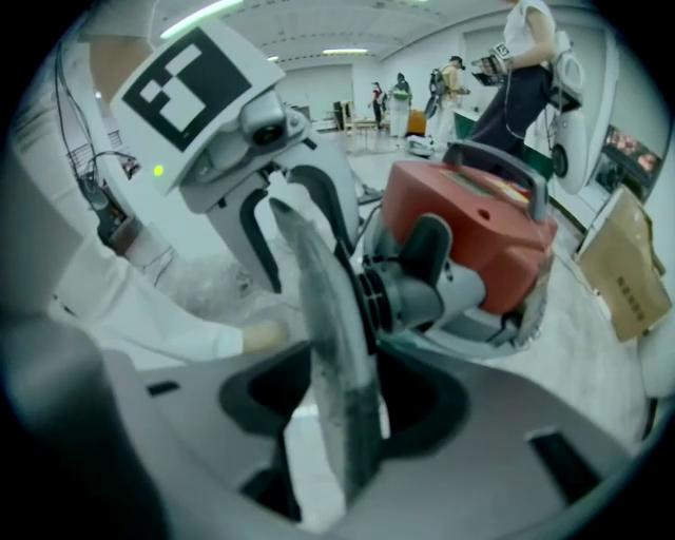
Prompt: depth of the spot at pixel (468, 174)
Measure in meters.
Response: 0.148 metres.

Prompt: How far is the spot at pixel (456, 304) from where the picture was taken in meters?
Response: 0.102 metres.

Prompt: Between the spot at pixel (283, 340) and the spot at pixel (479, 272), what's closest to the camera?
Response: The spot at pixel (479, 272).

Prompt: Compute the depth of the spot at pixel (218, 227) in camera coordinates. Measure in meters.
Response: 0.099 metres.

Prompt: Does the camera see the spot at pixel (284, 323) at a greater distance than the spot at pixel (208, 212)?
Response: Yes.

